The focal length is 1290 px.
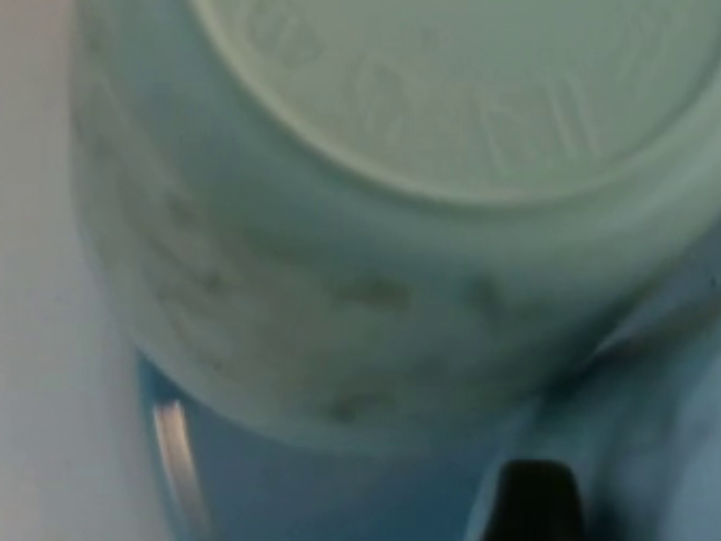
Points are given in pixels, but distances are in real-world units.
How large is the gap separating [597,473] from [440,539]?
14.6 cm

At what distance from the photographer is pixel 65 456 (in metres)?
0.252

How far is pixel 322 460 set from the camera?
254mm

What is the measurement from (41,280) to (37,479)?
0.125 ft

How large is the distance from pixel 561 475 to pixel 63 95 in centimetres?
18.4

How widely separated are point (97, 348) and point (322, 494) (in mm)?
52

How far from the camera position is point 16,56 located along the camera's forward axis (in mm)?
267

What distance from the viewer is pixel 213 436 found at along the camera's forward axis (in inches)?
10.00

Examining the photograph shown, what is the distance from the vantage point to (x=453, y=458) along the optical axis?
0.840 ft

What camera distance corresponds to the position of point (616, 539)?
103 millimetres

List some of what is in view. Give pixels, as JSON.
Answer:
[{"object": "mint green cup", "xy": [440, 24]}]

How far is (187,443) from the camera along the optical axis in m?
0.254

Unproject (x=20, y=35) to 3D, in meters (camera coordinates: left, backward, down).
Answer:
(0.068, -0.268, -0.047)

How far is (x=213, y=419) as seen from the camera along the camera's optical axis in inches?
10.02

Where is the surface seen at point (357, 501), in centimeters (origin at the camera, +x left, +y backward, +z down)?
(0.1, -25.3, 4.5)
